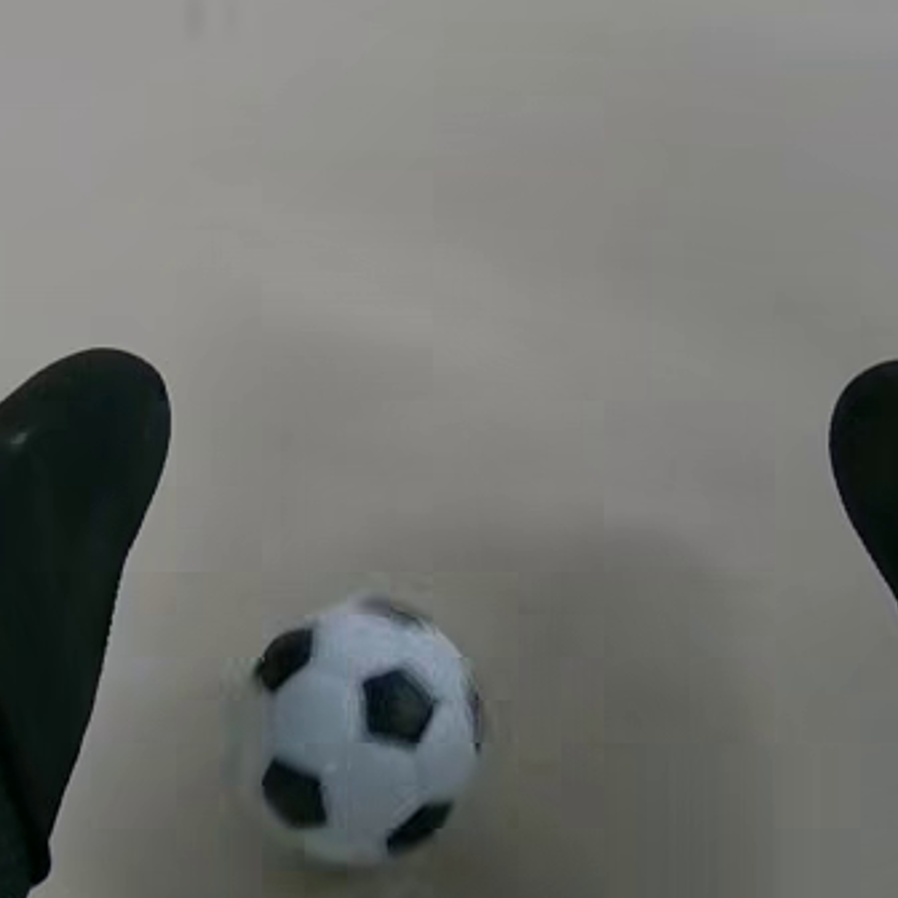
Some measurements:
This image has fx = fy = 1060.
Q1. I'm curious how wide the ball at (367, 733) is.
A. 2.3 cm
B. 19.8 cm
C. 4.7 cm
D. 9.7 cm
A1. A

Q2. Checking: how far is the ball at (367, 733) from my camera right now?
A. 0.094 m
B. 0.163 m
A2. A

